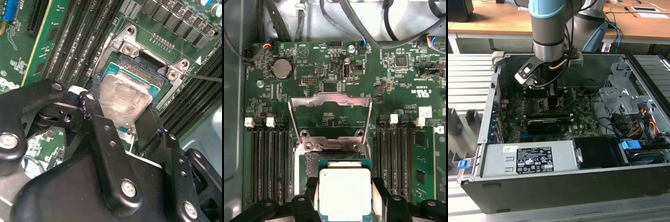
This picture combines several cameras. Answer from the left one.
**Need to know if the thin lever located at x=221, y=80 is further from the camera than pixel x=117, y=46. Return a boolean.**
False

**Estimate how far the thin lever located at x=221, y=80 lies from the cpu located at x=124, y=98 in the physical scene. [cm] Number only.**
7

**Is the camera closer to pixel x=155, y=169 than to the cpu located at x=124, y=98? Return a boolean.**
True

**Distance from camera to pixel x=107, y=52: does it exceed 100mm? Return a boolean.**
True

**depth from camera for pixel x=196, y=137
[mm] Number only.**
200

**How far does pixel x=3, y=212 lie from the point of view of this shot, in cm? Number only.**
5

